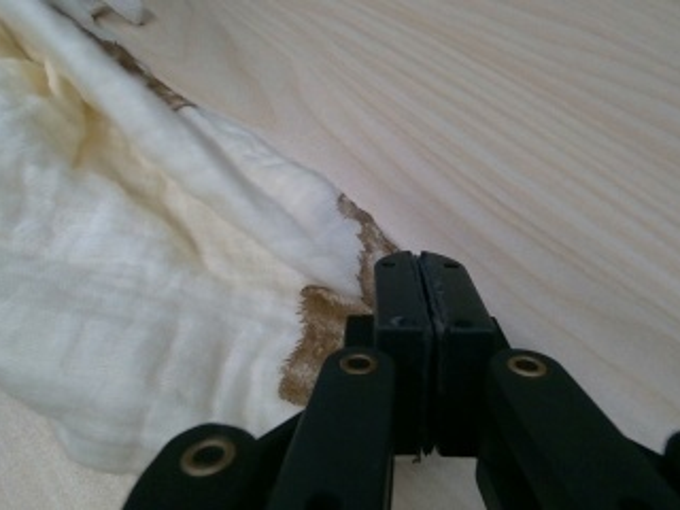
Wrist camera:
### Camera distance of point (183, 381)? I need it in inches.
~3.6 in.

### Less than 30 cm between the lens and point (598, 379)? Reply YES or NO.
YES.

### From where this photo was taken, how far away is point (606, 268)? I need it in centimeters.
~13.8 cm.

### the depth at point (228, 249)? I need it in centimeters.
~12.2 cm.

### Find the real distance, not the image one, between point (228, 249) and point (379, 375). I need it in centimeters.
~6.8 cm.

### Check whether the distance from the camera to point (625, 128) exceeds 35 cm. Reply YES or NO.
NO.

